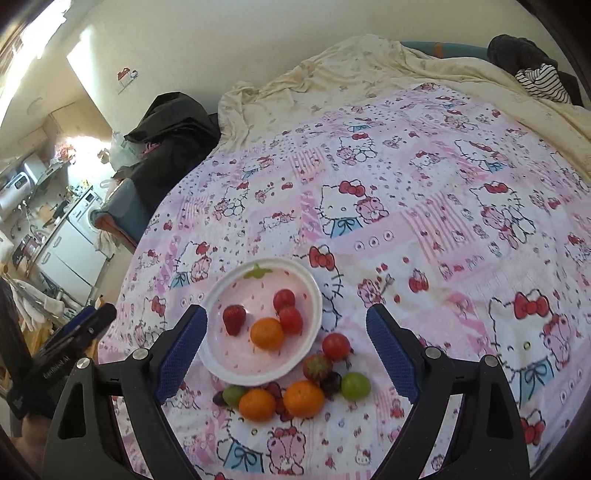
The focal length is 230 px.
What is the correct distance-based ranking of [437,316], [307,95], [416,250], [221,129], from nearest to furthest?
1. [437,316]
2. [416,250]
3. [307,95]
4. [221,129]

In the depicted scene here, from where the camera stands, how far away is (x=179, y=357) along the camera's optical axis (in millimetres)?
78

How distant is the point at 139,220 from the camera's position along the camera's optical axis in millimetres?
589

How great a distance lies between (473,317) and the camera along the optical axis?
0.176 m

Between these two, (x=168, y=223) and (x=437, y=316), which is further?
(x=168, y=223)

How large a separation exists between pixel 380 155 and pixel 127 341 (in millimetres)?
668

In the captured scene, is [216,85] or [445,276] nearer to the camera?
[445,276]

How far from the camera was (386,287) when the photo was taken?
260mm

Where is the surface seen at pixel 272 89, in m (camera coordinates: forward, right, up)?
(1.149, -0.082, 0.945)

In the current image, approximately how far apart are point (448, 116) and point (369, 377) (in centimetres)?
64.2

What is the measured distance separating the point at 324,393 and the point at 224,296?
0.224 metres

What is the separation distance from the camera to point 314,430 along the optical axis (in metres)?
0.181

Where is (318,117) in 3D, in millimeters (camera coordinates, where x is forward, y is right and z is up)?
(754, 120, 480)

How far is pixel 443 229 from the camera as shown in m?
0.257

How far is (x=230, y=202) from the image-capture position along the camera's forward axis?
1.828 feet

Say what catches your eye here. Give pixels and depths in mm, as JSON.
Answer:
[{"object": "strawberry", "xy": [316, 367], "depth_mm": 208}, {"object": "tomato", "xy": [335, 346], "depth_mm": 224}, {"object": "white strawberry-print plate", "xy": [222, 364], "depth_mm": 278}, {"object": "pink patterned bedspread", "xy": [406, 222], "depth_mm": 294}, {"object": "cream sheet", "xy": [369, 63], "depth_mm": 913}]

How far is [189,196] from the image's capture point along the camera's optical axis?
616mm

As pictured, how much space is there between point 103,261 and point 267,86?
8.524 feet
